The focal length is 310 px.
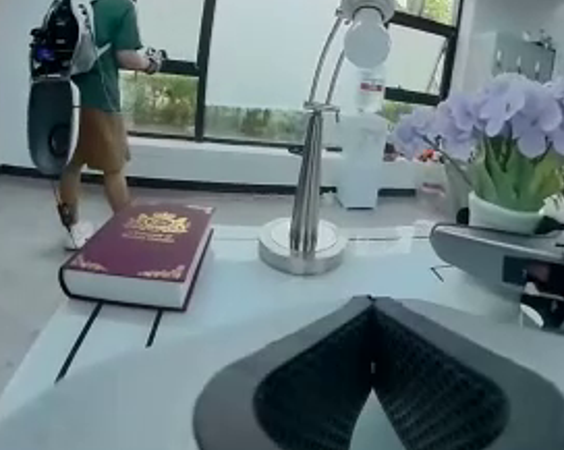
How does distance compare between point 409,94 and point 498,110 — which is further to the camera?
point 409,94

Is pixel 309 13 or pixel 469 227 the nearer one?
pixel 469 227

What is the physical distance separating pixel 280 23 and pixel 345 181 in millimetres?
1596

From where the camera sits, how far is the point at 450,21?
2530mm

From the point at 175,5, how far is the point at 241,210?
192.1 cm

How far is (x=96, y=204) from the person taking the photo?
98.17 inches

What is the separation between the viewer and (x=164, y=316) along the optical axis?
0.393 meters

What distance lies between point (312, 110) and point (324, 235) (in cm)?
21.5

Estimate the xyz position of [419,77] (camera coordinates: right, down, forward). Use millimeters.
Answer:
(1435, -1552, 2848)

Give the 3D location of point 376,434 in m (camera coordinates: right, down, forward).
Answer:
(0.069, 0.182, 0.249)

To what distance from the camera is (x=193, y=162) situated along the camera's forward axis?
9.308 ft

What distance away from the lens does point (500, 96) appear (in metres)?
0.161

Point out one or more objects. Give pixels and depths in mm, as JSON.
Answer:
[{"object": "flower", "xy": [504, 129], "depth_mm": 161}]

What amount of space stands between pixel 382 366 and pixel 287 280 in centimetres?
37.1

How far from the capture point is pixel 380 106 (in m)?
2.420

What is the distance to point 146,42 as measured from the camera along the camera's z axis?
253.9cm

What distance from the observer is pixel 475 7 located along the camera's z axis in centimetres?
222.5

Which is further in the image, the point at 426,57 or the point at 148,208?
the point at 426,57
